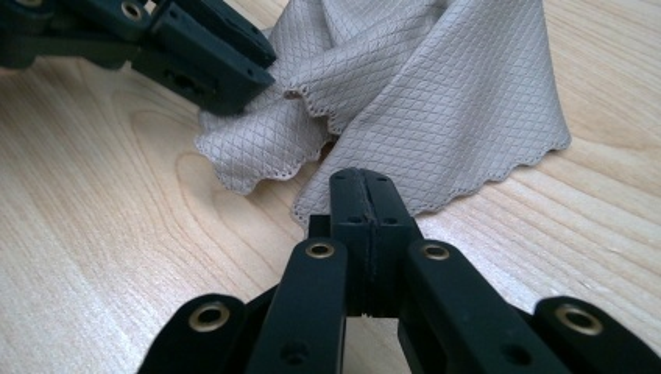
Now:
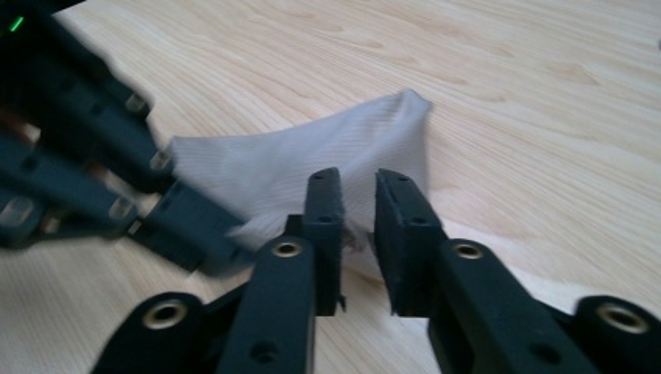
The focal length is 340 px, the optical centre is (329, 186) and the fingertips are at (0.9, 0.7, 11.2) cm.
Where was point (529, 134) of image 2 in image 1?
[637, 13]
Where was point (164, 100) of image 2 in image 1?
out of view
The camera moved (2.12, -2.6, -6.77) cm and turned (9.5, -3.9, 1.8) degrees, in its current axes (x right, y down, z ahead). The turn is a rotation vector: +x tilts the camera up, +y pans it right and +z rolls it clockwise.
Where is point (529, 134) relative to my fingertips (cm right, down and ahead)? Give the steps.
Match in image 1: (637, 13)
Lens distortion: small
Without the rotation = (637, 13) rotated by (-9.5, 3.9, -1.8) degrees = (653, 61)
Disparity in x = 653 − 529 = 124 px
Pixels from centre = 653 − 329 = 324 px
Depth = (focal length × move right − pixels from centre × move ahead) ÷ disparity = (340 × 2.12 − 324 × (-6.77)) ÷ 124 = (720.8 − (-2193.48)) ÷ 124 = 2914.28 ÷ 124 = 23.5 cm
Right of the camera = (x − centre x) × depth ÷ focal length = (529 − 329) × 23.5 ÷ 340 = 13.8 cm
Down from the camera = (y − centre y) × depth ÷ focal length = (134 − 186) × 23.5 ÷ 340 = -3.6 cm
From the fingertips = (right, down, depth) − fingertips = (13.8, -3.6, 23.5) − (0.9, 0.7, 11.2) = (12.9, -4.3, 12.3) cm
Would closing now pinch that exact spot? no
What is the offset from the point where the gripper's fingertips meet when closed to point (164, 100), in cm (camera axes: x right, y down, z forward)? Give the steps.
Match in image 1: out of view, so can't triangulate
Depth by eye ≈ 28.4 cm
Right of the camera ≈ -13.9 cm
Down from the camera ≈ -7.3 cm
From the fingertips = (right, down, depth) − fingertips = (-13.9, -7.3, 28.4) − (0.9, 0.7, 11.2) = (-14.8, -8.0, 17.2) cm
Would closing now pinch that exact spot? no
